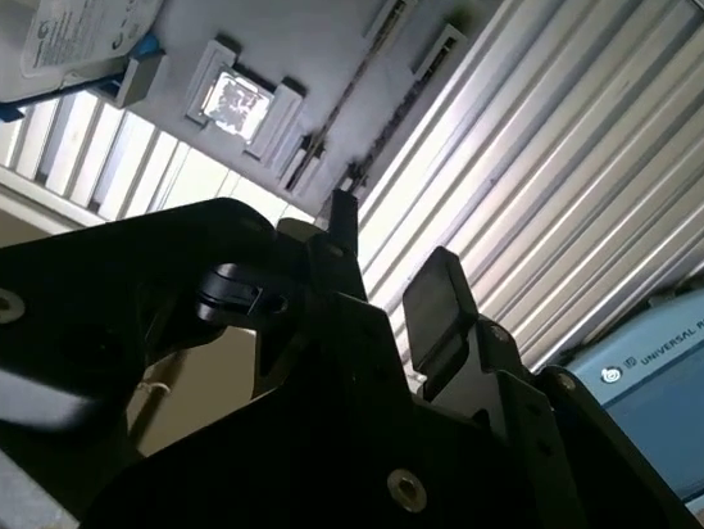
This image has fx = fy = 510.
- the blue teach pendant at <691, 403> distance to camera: 40.9 centimetres
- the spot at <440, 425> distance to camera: 8.3 centimetres
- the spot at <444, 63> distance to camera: 29.7 centimetres
